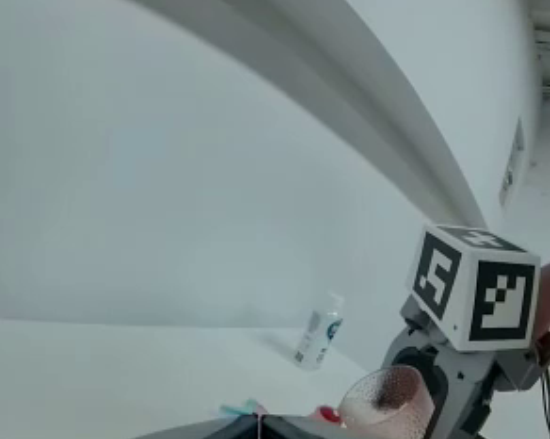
- What is the true 3D distance from point (517, 355) to point (424, 287)? Measure in millimetres. Number only.
= 87
- From the camera, how far is point (44, 174)? Measure in millimetres. Number only.
= 392
- How far away from the viewer does point (341, 347) sit? Measure in millimetres. Number only.
= 1068
- Estimate the real-world distance between point (36, 213) and point (44, 174). Measure in millimetres. Number only.
= 67
